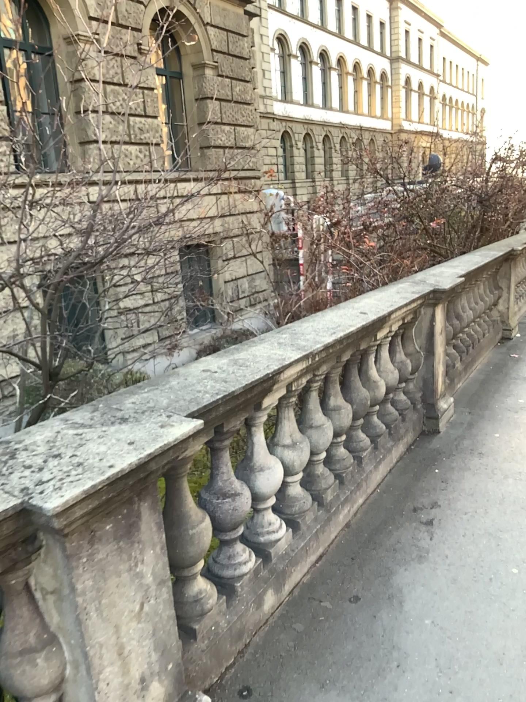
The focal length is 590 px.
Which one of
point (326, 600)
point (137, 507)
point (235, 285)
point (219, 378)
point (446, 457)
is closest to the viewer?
point (137, 507)

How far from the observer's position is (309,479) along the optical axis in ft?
9.09

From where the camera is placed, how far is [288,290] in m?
4.23

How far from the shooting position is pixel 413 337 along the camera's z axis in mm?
3930

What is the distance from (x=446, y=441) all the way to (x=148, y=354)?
7.95ft

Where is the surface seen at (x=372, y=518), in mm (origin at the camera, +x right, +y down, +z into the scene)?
(575, 907, 3041)

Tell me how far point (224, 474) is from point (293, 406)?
0.63 metres

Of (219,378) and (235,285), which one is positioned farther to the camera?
(235,285)

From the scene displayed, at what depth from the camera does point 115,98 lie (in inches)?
84.5

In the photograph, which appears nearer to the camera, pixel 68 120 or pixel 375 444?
pixel 68 120

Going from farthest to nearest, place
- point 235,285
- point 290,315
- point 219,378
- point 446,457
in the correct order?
point 290,315, point 446,457, point 235,285, point 219,378

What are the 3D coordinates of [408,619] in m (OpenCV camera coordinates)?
(0.58, 1.09, 2.31)

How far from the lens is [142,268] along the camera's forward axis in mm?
2287

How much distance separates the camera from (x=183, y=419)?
1633 millimetres

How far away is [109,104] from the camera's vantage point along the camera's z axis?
2131mm

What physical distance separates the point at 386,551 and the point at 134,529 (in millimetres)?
1607

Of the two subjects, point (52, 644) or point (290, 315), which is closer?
point (52, 644)

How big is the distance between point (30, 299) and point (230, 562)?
1213 mm

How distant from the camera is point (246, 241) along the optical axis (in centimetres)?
329

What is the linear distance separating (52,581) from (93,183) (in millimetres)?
1308

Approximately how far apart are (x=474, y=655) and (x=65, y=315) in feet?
6.42

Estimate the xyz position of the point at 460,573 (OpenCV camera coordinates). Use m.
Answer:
(0.87, 1.01, 2.57)

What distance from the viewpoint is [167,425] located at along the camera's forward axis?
157cm
